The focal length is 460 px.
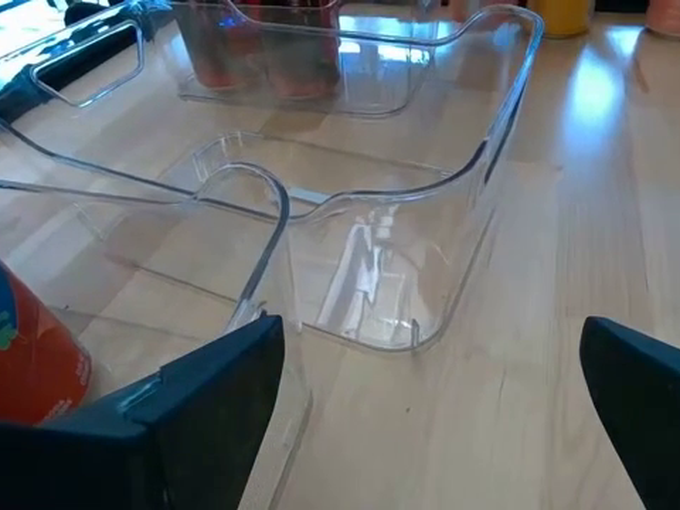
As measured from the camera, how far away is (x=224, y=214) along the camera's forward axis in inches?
11.96

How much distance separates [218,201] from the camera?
31.3 centimetres

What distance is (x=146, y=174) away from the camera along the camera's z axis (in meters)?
0.347

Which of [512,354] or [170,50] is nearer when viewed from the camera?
[512,354]

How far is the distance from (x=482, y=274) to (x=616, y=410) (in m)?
0.158

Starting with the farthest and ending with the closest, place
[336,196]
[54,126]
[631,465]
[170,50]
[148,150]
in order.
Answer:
[170,50]
[54,126]
[148,150]
[336,196]
[631,465]

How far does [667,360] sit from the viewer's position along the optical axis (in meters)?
0.075

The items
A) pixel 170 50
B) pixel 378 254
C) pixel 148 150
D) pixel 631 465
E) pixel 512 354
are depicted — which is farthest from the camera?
pixel 170 50

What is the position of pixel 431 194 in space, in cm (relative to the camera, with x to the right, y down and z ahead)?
(5.9, -3.9, 29.2)

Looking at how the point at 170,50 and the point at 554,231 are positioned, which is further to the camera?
the point at 170,50

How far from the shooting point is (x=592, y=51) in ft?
1.326

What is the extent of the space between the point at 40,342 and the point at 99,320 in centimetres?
6.3

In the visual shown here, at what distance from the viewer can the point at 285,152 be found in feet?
1.135

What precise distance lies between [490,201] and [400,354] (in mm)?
123

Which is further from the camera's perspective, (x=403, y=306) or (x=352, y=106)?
(x=352, y=106)

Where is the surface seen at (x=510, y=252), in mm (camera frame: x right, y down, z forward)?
(95, -1, 249)

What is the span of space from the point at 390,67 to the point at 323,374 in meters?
0.317

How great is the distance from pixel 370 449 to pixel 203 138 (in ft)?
0.925

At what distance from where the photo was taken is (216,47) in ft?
1.308

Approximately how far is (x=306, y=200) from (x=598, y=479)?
8.64 inches

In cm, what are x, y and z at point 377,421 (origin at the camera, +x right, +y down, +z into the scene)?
(1.6, 7.1, 19.3)

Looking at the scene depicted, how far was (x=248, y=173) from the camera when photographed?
0.331 meters

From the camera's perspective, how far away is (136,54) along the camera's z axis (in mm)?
517
